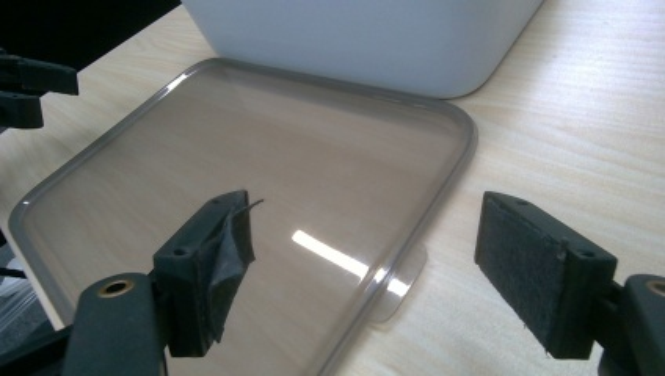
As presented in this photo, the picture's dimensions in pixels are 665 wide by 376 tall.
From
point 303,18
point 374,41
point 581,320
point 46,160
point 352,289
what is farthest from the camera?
point 46,160

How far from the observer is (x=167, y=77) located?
0.378 meters

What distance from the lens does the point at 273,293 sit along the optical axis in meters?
0.180

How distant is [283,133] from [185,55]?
22.9 cm

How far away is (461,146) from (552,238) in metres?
0.143

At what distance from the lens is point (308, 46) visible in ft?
0.903

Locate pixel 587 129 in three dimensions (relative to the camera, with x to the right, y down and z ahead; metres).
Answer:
(0.143, -0.033, 0.189)

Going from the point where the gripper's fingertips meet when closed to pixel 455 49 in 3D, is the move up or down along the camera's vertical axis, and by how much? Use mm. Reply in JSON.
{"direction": "up", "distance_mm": 88}

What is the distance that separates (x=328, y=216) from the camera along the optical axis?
0.201m

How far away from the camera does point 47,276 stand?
0.771 feet

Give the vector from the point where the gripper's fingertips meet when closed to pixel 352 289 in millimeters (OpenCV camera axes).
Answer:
(1, 44, 58)

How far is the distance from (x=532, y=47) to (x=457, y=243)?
168 millimetres

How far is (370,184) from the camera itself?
0.207m

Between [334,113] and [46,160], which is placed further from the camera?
[46,160]

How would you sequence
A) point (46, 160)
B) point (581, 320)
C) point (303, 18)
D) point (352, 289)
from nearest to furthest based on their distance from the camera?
point (581, 320) < point (352, 289) < point (303, 18) < point (46, 160)

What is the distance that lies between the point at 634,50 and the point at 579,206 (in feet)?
0.423

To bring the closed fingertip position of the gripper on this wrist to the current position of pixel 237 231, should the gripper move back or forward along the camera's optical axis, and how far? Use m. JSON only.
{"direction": "back", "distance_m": 0.024}

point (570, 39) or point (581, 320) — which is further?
point (570, 39)

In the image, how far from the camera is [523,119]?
205mm

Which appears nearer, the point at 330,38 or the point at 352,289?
the point at 352,289

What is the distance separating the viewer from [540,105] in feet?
0.683

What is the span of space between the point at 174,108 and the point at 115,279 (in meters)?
0.302

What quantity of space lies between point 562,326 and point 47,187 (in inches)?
15.27

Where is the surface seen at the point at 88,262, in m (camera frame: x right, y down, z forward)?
(-0.168, 0.052, 0.233)

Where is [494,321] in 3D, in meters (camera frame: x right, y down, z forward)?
(0.069, 0.057, 0.144)

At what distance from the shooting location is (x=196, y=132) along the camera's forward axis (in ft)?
0.965

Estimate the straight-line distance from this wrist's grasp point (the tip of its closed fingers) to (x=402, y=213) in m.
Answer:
0.083
